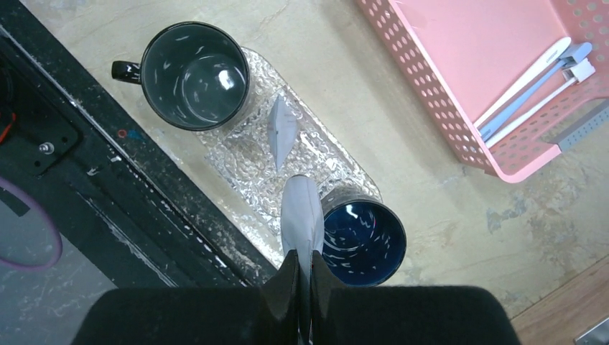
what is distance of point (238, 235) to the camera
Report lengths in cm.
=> 37.8 cm
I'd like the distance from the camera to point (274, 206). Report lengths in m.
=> 0.289 m
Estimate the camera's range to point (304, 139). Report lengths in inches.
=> 11.0 in
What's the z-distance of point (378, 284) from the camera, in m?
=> 0.317 m
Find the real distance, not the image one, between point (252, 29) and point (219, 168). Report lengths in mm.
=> 168 mm
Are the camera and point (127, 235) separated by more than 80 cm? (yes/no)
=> no
